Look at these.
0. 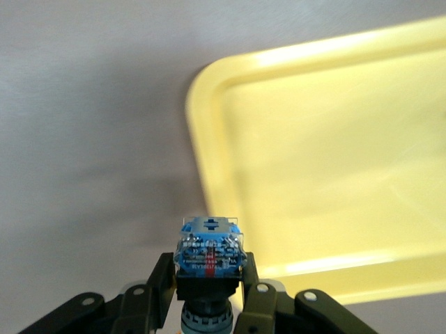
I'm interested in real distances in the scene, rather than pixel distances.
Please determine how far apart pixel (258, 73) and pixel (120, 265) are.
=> 0.243m.
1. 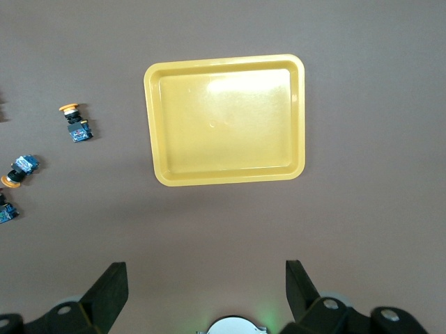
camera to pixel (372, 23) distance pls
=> 0.546m.
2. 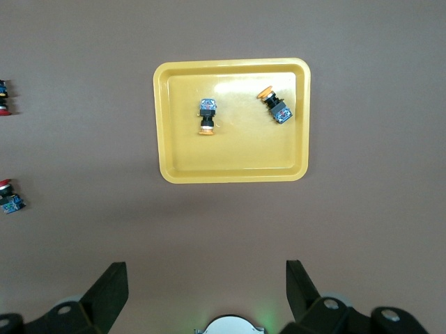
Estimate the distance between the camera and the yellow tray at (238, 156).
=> 0.626m.
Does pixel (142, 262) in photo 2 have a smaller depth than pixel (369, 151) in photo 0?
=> No.
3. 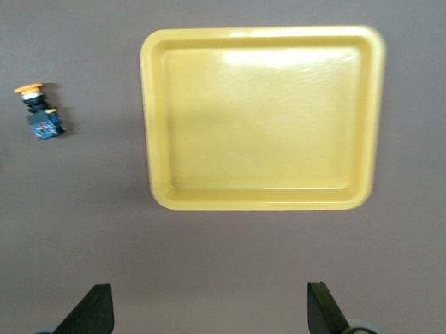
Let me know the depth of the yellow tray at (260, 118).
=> 0.497m.
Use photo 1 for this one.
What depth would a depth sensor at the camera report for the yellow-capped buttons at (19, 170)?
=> 0.603m.
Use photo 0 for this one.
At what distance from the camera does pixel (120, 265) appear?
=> 0.293m.
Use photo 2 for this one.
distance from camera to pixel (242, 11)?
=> 0.561m.
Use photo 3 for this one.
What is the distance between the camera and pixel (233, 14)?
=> 0.459m.
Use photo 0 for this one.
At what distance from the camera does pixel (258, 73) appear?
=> 0.194m.
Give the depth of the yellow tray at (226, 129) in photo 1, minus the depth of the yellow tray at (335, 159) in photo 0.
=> 0.355m.
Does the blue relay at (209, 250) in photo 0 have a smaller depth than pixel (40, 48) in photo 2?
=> Yes.
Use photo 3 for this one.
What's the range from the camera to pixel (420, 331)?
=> 0.578m.
